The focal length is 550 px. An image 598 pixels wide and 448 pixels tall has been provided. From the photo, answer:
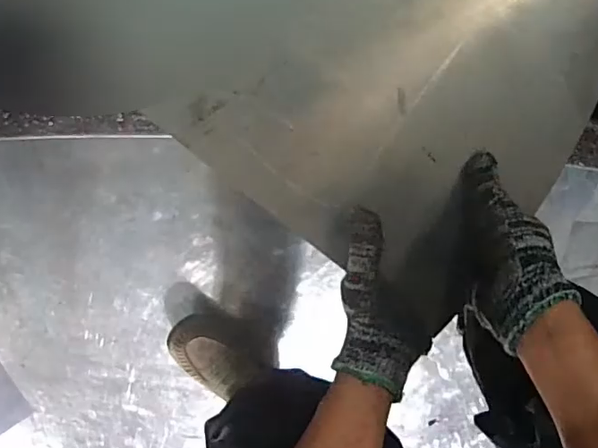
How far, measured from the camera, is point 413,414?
0.990 metres

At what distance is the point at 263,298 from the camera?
2.842 feet

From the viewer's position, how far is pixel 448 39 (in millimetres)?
429

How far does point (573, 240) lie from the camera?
85.4 cm

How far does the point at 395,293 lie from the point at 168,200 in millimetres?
439

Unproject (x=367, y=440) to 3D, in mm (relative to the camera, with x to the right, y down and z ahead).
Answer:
(54, 177, 422)

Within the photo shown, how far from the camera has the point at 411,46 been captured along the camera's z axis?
431mm

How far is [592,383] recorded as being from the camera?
1.090 feet

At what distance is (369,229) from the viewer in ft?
1.465

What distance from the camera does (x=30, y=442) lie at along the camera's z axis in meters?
0.984

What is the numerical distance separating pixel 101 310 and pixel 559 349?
2.388 feet

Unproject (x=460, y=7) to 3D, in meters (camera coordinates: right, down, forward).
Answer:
(0.131, -0.184, 0.421)

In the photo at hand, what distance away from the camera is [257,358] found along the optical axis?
35.30 inches

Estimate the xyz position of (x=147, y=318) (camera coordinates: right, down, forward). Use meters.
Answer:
(-0.249, 0.150, 0.866)
